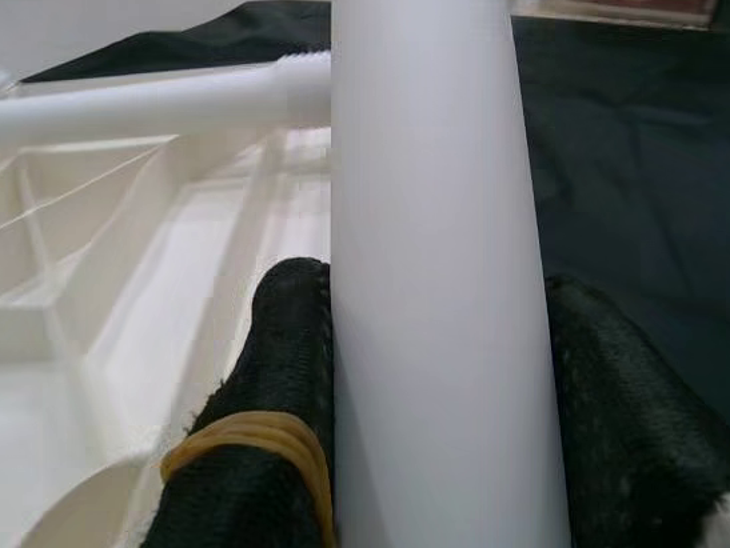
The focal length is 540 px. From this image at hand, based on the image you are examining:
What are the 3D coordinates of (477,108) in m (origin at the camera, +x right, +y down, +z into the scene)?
(0.017, -0.026, 0.083)

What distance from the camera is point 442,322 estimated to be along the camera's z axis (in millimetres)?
72

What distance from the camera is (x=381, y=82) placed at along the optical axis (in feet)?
0.28

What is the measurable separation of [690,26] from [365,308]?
696mm

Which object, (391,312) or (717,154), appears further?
(717,154)

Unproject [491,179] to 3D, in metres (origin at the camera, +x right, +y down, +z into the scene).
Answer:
(0.019, -0.014, 0.080)

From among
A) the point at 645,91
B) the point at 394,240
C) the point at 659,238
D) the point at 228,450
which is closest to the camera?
the point at 228,450

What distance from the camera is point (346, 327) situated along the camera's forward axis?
0.254 ft

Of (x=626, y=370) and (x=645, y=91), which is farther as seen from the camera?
(x=645, y=91)

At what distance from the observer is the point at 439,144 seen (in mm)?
80

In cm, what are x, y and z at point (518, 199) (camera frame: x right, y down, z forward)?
(2.4, -1.1, 8.2)

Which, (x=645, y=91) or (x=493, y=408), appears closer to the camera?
(x=493, y=408)

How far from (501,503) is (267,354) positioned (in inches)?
1.33

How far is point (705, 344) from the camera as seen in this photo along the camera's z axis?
0.701 feet

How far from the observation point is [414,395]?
0.227ft

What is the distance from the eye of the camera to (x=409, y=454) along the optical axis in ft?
0.22

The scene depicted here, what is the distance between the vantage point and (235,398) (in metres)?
0.06

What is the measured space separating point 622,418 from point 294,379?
3.7 cm

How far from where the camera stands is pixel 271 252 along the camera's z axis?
0.26m

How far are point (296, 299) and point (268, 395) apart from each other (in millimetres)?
19

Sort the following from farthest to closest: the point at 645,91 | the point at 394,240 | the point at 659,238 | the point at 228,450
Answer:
1. the point at 645,91
2. the point at 659,238
3. the point at 394,240
4. the point at 228,450
